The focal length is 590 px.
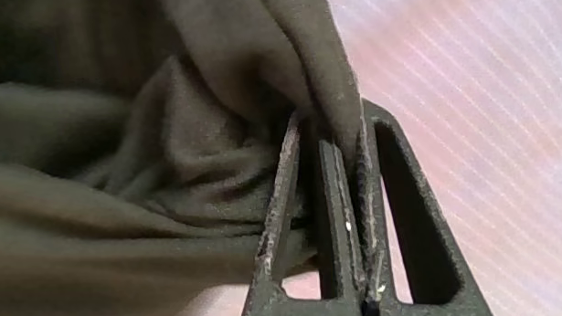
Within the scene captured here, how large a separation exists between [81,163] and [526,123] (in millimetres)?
191

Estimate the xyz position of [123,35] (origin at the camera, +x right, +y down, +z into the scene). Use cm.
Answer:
(-4.7, -3.7, 17.3)

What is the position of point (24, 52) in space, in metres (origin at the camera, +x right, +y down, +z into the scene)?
(-0.078, -0.032, 0.178)

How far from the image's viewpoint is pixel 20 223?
16.7 cm

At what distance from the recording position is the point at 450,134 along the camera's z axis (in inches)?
9.96

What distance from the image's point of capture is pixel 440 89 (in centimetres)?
24.6

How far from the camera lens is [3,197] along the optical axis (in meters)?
0.165

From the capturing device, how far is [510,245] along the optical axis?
283 mm

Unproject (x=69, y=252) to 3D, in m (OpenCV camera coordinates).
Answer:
(-0.059, 0.026, 0.168)

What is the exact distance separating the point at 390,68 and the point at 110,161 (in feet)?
0.386

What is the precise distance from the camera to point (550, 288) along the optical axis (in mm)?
300

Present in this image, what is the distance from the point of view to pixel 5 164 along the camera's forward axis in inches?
6.68

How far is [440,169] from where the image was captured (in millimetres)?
257

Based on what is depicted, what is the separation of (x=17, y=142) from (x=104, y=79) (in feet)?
0.102

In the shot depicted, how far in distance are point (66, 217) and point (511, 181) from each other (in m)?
0.196

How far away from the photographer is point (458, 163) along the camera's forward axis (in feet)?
0.848
